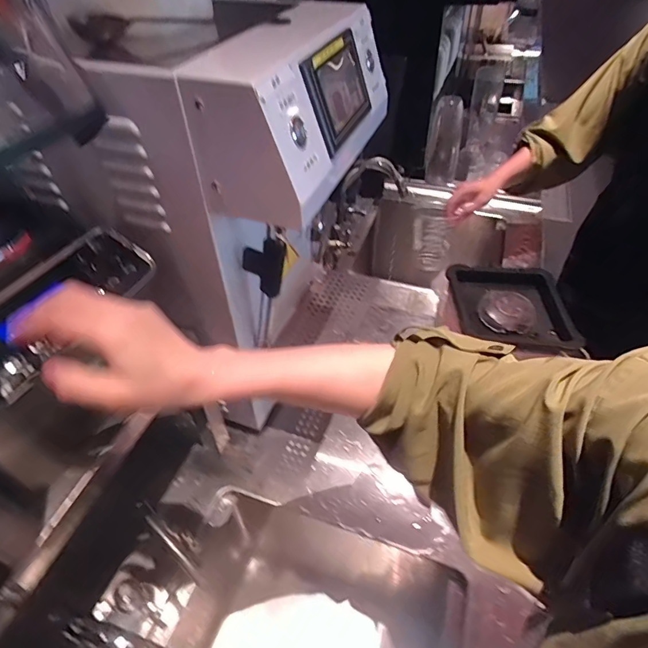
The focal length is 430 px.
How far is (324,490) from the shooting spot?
660mm

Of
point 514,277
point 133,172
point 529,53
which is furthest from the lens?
point 529,53

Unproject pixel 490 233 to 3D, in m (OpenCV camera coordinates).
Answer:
(0.455, -0.248, 1.183)

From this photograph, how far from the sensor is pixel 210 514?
63.5 centimetres

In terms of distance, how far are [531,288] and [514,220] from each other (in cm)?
61.3

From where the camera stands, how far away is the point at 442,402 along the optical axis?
1.118ft

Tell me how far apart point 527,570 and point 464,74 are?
7.257ft

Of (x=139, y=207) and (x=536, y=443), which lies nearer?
(x=536, y=443)

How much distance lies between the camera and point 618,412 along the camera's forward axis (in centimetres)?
22.2

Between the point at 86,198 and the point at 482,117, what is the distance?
4.569 ft

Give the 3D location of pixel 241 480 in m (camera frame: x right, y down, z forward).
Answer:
(-0.127, 0.242, 0.668)

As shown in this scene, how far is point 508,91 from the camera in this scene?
1811 millimetres

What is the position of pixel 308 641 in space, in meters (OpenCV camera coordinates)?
(-0.028, 0.576, 0.784)

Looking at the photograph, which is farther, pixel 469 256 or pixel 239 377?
pixel 469 256

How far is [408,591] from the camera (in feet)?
2.61

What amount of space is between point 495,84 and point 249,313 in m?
1.34

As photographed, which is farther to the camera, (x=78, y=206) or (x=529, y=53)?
(x=529, y=53)

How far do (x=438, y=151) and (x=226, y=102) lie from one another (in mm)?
1057

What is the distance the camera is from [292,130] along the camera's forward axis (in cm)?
36.4

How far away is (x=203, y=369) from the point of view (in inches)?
12.37

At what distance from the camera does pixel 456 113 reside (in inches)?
46.89

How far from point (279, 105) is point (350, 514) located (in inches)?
21.32

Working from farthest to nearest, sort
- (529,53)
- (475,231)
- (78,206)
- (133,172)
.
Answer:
(529,53), (475,231), (78,206), (133,172)
